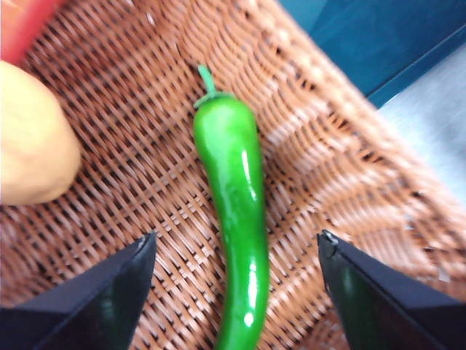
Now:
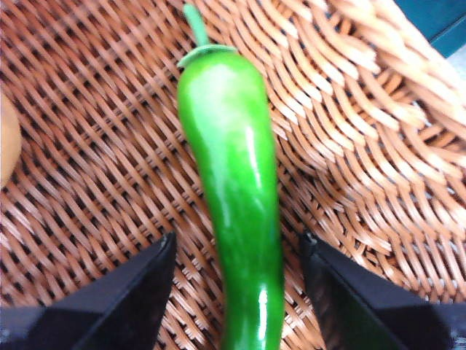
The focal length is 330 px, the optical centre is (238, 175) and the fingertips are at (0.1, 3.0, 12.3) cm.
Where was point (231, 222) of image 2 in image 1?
[231, 213]
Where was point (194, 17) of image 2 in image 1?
[206, 74]
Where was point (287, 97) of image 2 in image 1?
[271, 128]
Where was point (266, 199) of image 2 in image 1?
[255, 198]
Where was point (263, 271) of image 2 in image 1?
[253, 247]
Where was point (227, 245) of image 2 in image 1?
[228, 230]
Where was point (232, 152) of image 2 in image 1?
[231, 165]
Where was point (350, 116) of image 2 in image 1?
[314, 142]
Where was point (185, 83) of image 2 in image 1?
[199, 118]
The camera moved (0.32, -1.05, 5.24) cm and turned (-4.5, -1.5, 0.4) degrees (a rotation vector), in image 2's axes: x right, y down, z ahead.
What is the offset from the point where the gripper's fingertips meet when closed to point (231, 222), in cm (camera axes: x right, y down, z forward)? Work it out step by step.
Match in image 1: (231, 213)
Lens distortion: small
Without the rotation = (231, 213) rotated by (4.5, 1.5, -0.4) degrees = (240, 187)
Parallax in y = 187 - 222 = -35 px
Pixels from centre = 187 - 175 = 12 px
Depth = (focal length * move down - pixels from centre * move ahead) / parallax = (330 * (-1.05) - 12 * 5.24) / (-35) = (-346.5 - 62.88) / (-35) = -409.38 / (-35) = 11.7 cm
Right of the camera = (x - centre x) * depth / focal length = (231 - 238) * 11.7 / 330 = -0.2 cm
Down from the camera = (y - centre y) * depth / focal length = (222 - 175) * 11.7 / 330 = 1.7 cm
Offset = (right, down, depth) - fingertips = (-0.2, 1.7, 11.7) - (0.1, 3.0, 12.3) = (-0.3, -1.3, -0.6) cm
Would the fingertips close on that exact spot? maybe
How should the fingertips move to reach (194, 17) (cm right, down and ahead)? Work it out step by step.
Match in image 1: (206, 74)
Lens distortion: small
Without the rotation = (206, 74) rotated by (4.5, 1.5, -0.4) degrees = (213, 45)
Parallax in y = 45 - 17 = 28 px
Pixels from centre = 45 - 175 = -130 px
Depth = (focal length * move down - pixels from centre * move ahead) / parallax = (330 * (-1.05) - (-130) * 5.24) / 28 = (-346.5 - (-681.2)) / 28 = 334.7 / 28 = 12.0 cm
Right of the camera = (x - centre x) * depth / focal length = (194 - 238) * 12.0 / 330 = -1.6 cm
Down from the camera = (y - centre y) * depth / focal length = (17 - 175) * 12.0 / 330 = -5.7 cm
Offset = (right, down, depth) - fingertips = (-1.6, -5.7, 12.0) - (0.1, 3.0, 12.3) = (-1.7, -8.7, -0.3) cm
Would the fingertips close on that exact spot? no
